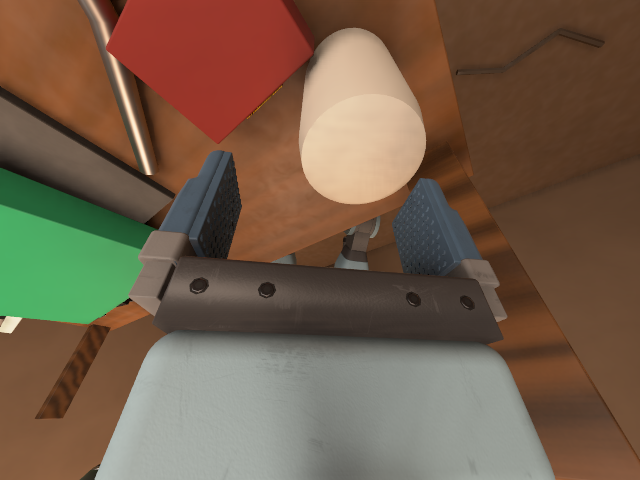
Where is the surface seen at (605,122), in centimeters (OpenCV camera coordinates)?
(135.8, -55.9, 108.0)

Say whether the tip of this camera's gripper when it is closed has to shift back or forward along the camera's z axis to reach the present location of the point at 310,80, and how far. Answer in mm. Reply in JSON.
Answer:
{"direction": "forward", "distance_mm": 49}

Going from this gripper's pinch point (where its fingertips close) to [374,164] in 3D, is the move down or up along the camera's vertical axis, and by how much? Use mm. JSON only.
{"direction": "up", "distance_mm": 23}

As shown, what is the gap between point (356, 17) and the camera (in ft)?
0.64

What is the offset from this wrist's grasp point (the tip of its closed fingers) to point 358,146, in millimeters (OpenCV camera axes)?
(21, -31, 10)

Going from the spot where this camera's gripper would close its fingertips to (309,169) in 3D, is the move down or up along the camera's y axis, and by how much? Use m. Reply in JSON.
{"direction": "up", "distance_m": 0.023}

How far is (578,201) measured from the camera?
1270 mm

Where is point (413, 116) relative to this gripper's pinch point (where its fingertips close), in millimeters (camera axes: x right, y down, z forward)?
(52, -46, 4)

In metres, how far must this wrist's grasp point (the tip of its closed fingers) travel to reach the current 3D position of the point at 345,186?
0.04

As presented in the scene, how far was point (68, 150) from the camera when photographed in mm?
282

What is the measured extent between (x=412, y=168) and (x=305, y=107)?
8.6cm

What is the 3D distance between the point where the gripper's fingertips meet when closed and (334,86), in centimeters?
6.7

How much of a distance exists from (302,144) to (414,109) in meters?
0.07

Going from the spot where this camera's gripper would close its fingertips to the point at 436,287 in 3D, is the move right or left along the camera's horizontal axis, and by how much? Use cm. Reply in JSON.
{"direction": "right", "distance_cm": 3.4}

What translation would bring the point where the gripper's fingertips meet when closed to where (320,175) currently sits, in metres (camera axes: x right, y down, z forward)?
(-0.002, -0.018, 0.028)

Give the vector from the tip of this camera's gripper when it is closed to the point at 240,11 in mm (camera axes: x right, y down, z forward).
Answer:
(-58, -134, 31)

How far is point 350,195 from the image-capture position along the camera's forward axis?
0.17 meters

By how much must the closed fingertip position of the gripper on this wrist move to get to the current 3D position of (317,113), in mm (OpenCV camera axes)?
(-4, -50, 9)

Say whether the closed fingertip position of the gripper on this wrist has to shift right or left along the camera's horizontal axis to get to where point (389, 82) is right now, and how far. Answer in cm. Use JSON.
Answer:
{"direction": "right", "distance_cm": 3.8}

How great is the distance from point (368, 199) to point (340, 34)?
0.15m
